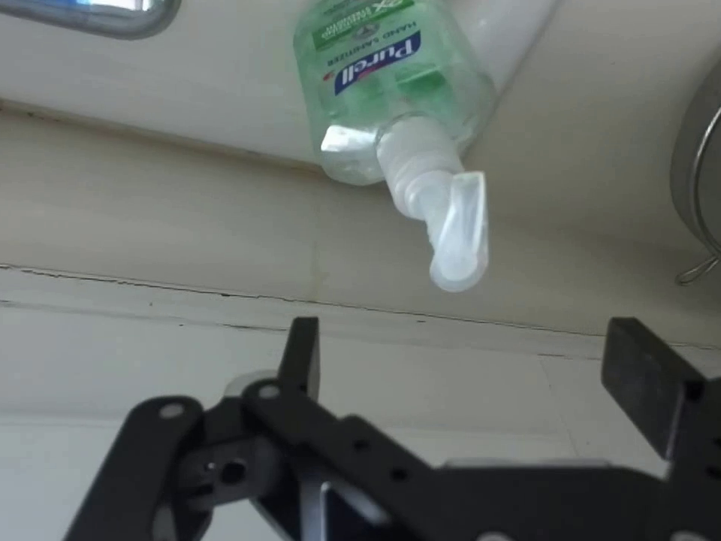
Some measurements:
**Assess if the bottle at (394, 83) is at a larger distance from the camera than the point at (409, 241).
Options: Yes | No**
No

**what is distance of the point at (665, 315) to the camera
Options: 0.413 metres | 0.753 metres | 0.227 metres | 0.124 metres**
0.413 metres

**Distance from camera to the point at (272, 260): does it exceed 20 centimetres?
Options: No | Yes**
Yes

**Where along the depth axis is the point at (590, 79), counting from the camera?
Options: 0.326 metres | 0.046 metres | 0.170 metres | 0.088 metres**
0.326 metres

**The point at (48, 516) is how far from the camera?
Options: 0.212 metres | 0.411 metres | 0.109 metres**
0.212 metres

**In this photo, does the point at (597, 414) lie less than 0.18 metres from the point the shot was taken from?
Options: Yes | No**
No

